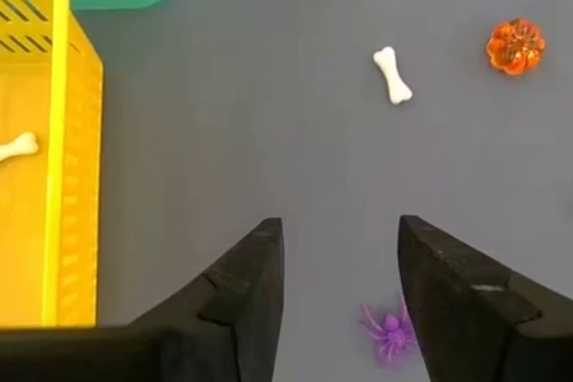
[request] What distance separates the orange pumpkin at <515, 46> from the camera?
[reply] about 0.190 m
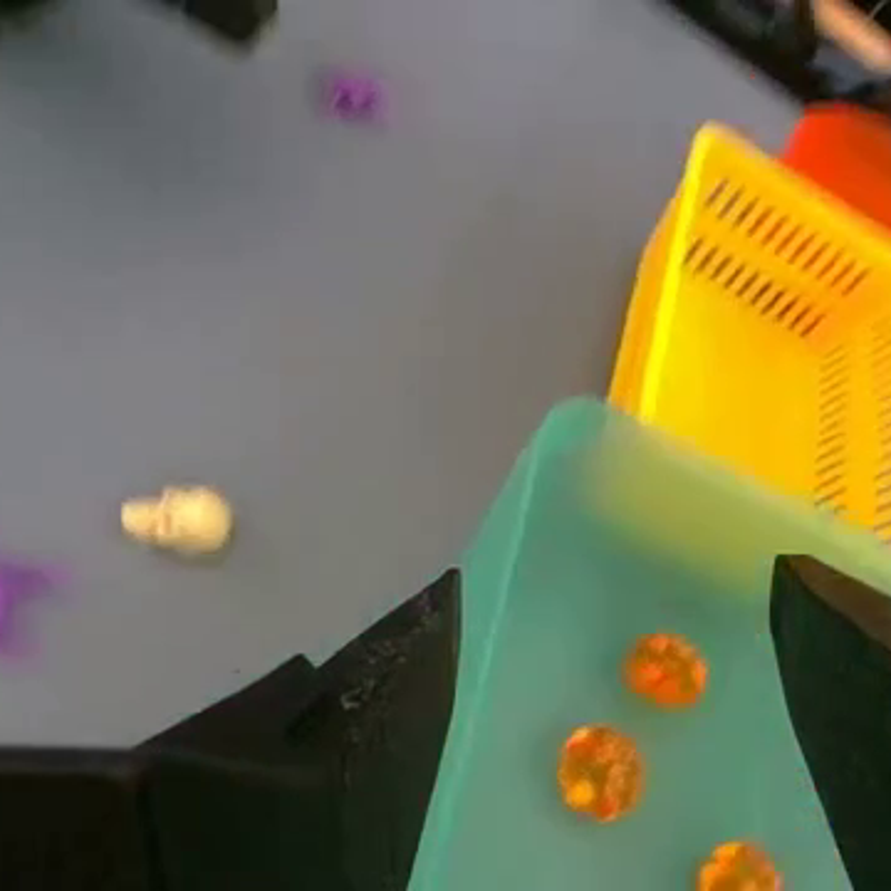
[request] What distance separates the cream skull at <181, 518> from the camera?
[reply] about 0.193 m
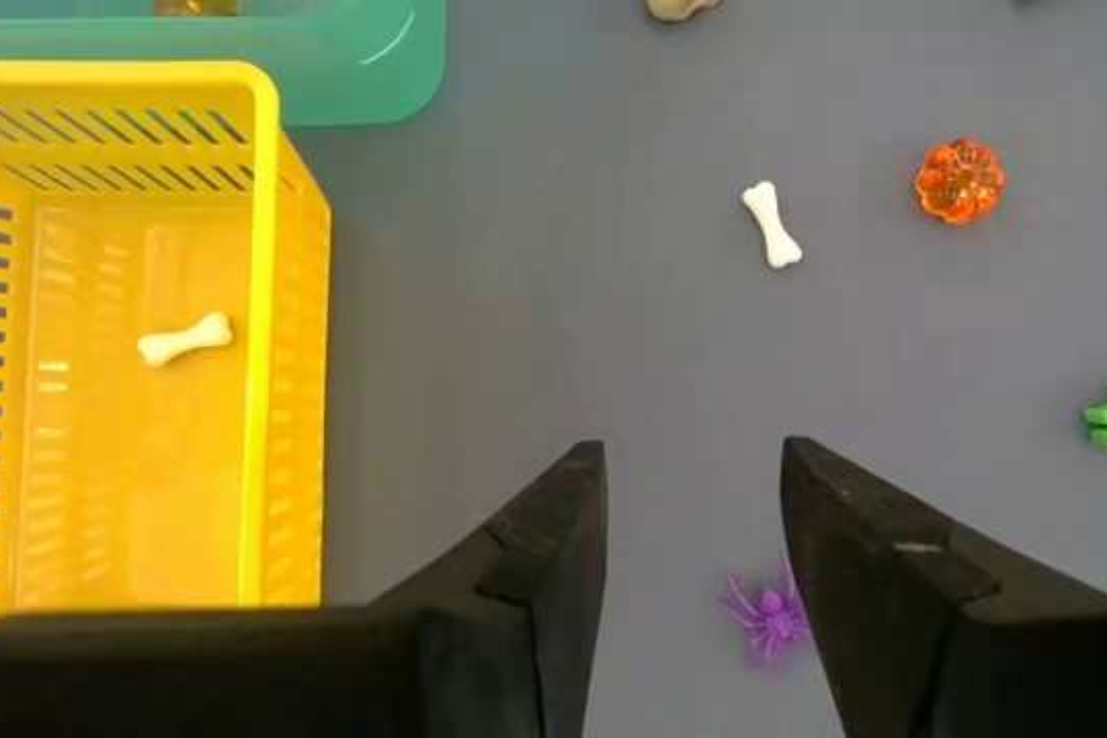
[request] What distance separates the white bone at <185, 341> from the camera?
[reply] about 0.190 m
